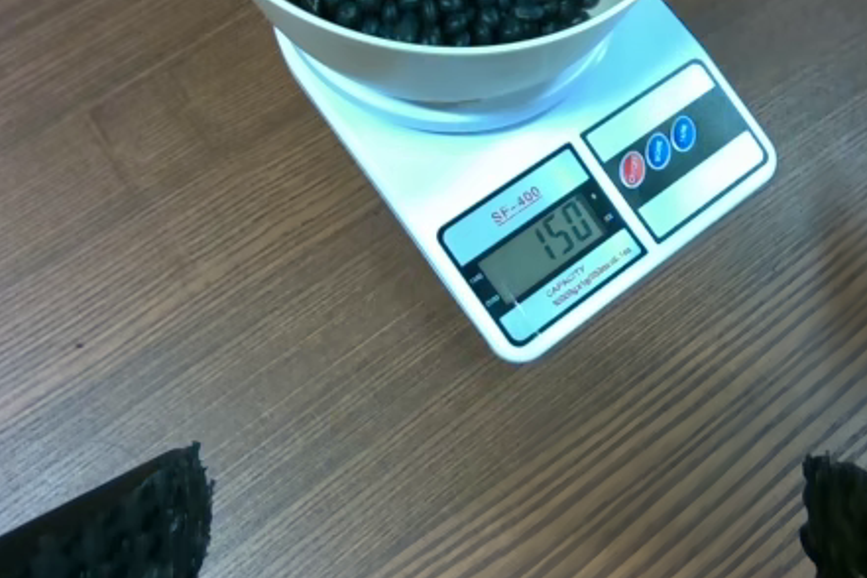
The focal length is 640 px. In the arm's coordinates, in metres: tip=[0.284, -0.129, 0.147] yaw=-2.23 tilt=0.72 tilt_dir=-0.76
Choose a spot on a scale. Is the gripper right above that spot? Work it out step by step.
Scale: at (555, 183)
Going straight down, the gripper lands at: (483, 453)
Gap right in the image ≈ 0.025 m
Gap up in the image ≈ 0.104 m
Image right, in the arm's axes = (cos(yaw), sin(yaw)) = (cos(-2.23), sin(-2.23)) = (-0.612, -0.790)
Image up, in the arm's axes = (-sin(yaw), cos(yaw)) = (0.790, -0.612)
Move = gap right × image right + gap up × image up = 0.025 × (-0.612, -0.790) + 0.104 × (0.790, -0.612) = (0.067, -0.083) m
Target = tip + move = (0.284, -0.129) + (0.067, -0.083) = (0.351, -0.212) m
Distance to move = √(0.067² + (-0.083)²) = 0.107 m
Lined up (within 0.02 m)? 0.107 ≥ 0.02, so no
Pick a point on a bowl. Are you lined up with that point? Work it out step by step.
Bowl: at (421, 73)
Going straight down, the gripper lands at: (483, 453)
Gap right in the image ≈ -0.024 m
Gap up in the image ≈ 0.111 m
Image right, in the arm's axes = (cos(yaw), sin(yaw)) = (cos(-2.23), sin(-2.23)) = (-0.612, -0.790)
Image up, in the arm's axes = (-sin(yaw), cos(yaw)) = (0.790, -0.612)
Move = gap right × image right + gap up × image up = -0.024 × (-0.612, -0.790) + 0.111 × (0.790, -0.612) = (0.102, -0.049) m
Target = tip + move = (0.284, -0.129) + (0.102, -0.049) = (0.386, -0.178) m
Distance to move = √(0.102² + (-0.049)²) = 0.113 m
Lined up (within 0.02 m)? 0.113 ≥ 0.02, so no
